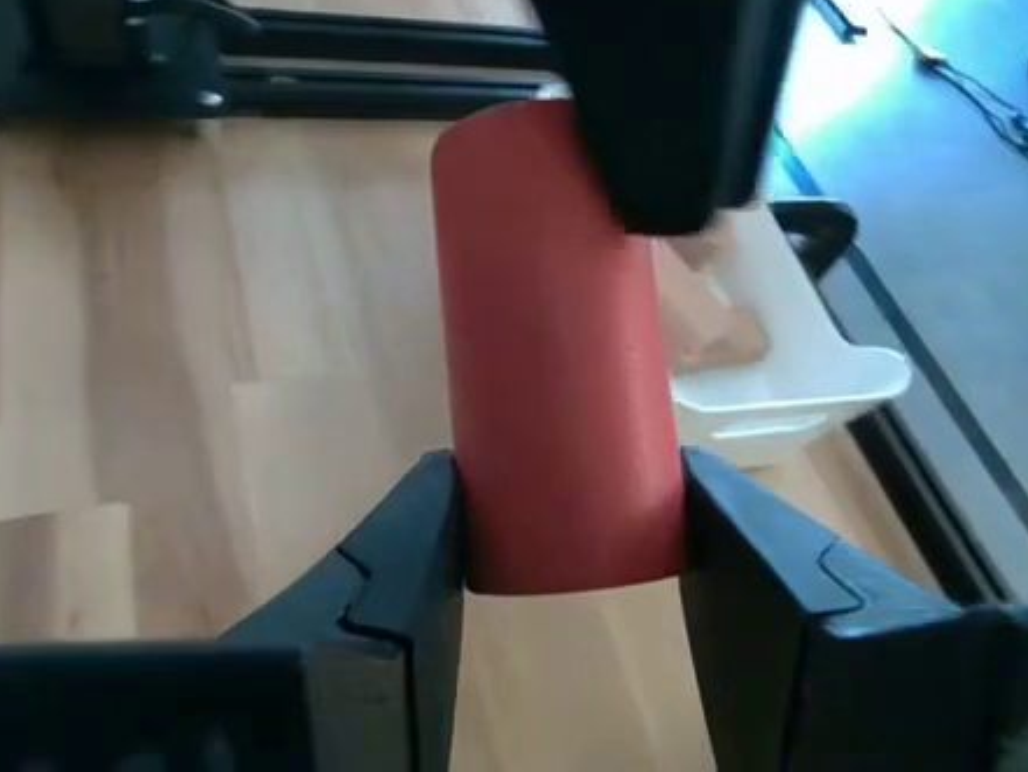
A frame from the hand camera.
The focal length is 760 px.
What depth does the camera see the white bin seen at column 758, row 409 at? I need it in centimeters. 30.6
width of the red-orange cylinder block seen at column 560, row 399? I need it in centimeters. 2.7
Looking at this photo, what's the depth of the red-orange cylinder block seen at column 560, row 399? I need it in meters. 0.089
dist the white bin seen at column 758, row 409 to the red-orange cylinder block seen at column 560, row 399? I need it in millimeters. 239
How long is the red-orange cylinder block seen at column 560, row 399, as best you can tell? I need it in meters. 0.059
